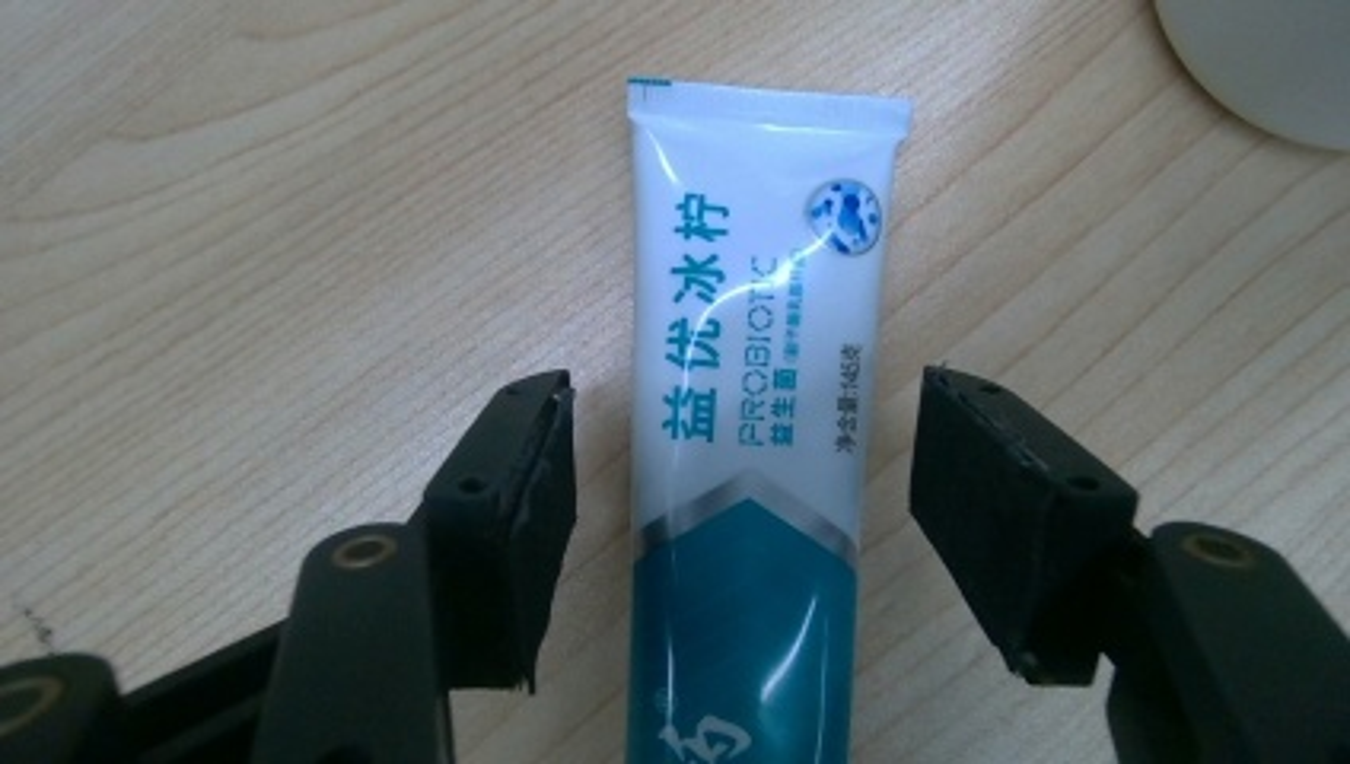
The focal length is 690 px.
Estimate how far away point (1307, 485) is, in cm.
11.7
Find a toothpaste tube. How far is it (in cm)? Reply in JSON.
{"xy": [762, 163], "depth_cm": 10.9}
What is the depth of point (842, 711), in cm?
10.2
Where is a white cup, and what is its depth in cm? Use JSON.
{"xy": [1262, 49], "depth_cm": 10.6}
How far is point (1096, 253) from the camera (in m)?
0.119
